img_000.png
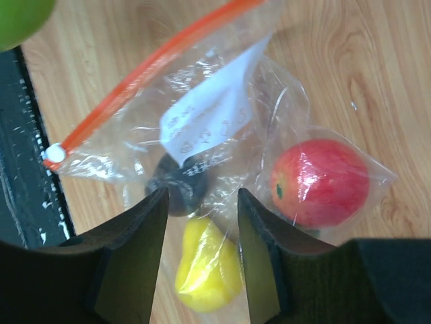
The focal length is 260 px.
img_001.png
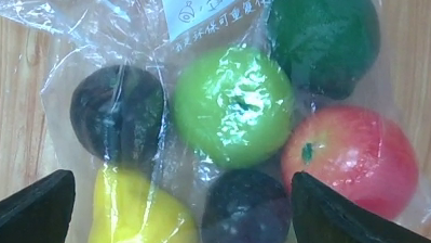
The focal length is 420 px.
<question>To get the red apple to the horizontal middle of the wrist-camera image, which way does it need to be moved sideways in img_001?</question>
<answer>left</answer>
